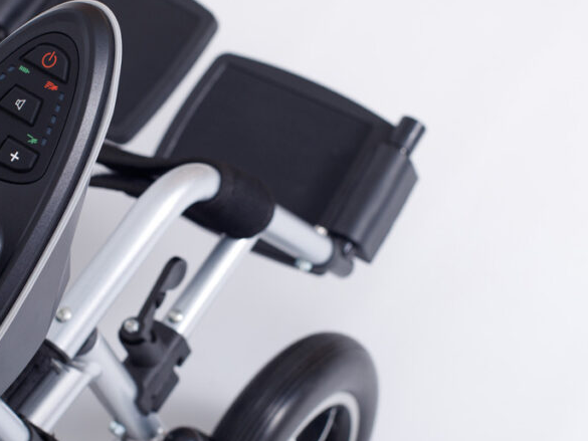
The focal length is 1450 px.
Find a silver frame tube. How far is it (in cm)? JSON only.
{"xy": [128, 249], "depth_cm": 77.3}
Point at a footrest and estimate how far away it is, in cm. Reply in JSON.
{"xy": [301, 148], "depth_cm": 104.4}
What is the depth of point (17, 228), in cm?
62.7
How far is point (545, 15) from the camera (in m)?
1.33
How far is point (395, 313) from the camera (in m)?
1.19
